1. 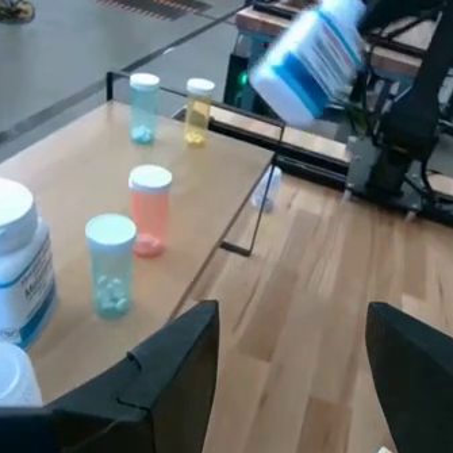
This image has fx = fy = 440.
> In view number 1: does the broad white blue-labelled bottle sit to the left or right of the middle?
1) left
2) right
2)
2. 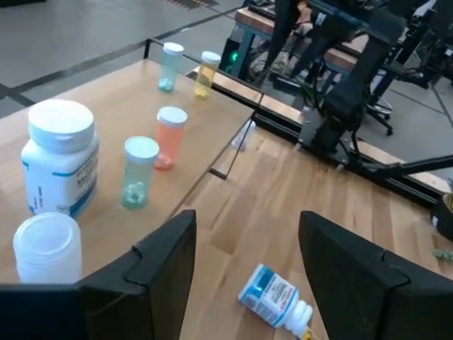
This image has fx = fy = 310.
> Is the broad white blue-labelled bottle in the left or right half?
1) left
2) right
1)
